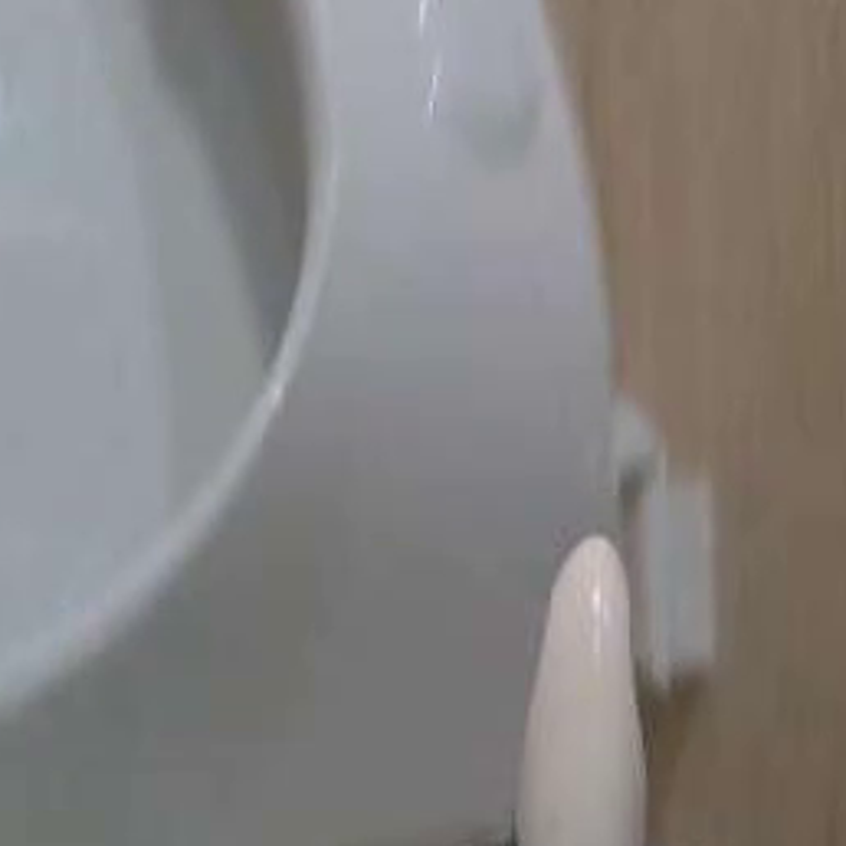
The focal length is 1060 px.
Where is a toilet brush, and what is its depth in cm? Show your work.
Location: (582, 778)
Edge pixels: (523, 777), (644, 777)
Size in pixels = 644 − 523 = 121 px
Actual size ≈ 2.0 cm
Depth = focal length × actual size / size in pixels = 1060 × 2.0 / 121 = 17.5 cm
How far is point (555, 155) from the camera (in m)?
0.289
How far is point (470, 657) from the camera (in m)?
0.267
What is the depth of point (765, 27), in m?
0.630
